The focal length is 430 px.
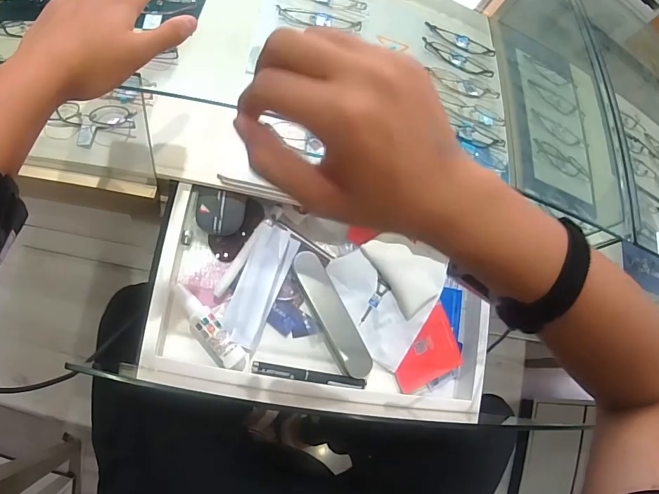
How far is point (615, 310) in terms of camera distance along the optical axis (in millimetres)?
235

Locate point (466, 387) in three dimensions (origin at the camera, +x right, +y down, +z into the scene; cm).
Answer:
(19.7, 19.3, 56.5)

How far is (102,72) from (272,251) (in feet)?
0.995

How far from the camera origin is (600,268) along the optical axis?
0.781 ft

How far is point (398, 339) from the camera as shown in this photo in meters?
0.561

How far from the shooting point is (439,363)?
1.855ft

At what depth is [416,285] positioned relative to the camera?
56.9 centimetres

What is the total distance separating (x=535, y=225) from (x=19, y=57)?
1.074 feet

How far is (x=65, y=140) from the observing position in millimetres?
450

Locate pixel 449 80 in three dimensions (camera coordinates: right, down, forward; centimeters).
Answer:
(19.4, -26.3, 63.1)

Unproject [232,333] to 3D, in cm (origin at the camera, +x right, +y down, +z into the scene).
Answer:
(-11.1, 10.0, 48.3)

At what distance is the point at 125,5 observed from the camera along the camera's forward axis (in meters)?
0.249

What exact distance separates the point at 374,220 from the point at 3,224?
0.205 meters

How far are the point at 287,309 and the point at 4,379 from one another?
0.922 meters

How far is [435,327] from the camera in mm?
566

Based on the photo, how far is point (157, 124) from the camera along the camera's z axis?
0.493 metres
